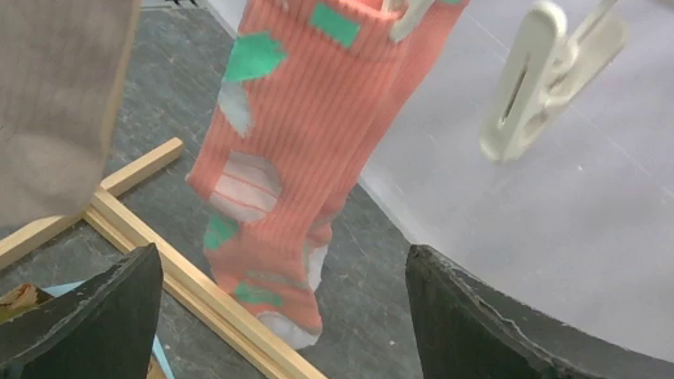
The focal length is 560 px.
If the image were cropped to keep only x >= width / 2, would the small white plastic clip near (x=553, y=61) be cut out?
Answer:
No
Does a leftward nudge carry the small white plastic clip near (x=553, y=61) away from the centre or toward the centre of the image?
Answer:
Toward the centre
